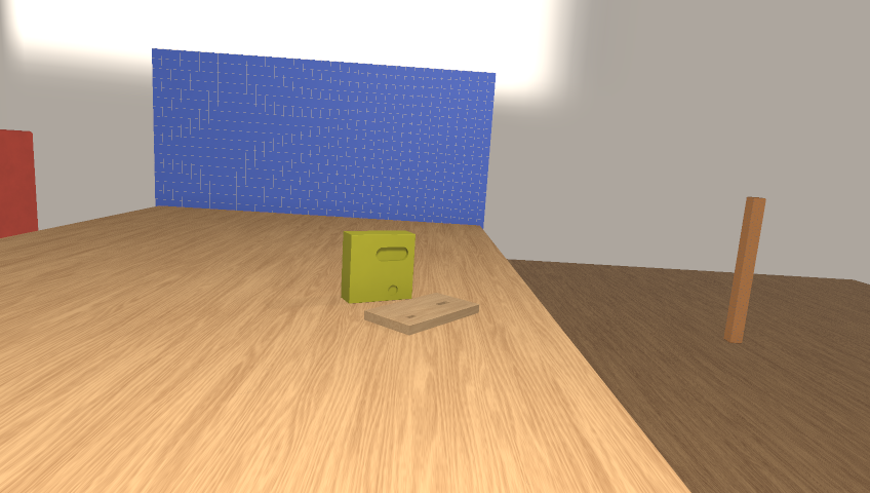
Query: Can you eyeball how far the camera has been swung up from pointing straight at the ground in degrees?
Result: approx. 80 degrees
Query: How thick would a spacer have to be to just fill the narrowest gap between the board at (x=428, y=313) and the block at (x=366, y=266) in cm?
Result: approx. 2.7 cm
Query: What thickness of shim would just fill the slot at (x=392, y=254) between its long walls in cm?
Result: approx. 2.0 cm
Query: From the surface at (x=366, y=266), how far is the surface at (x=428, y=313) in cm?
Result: approx. 12.1 cm
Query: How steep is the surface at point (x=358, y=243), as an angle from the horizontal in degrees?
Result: approx. 90 degrees
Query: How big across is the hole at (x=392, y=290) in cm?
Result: approx. 1.5 cm
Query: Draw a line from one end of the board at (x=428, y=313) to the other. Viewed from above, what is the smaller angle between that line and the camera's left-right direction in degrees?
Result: approx. 51 degrees
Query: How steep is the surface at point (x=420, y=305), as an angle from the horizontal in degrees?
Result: approx. 0 degrees
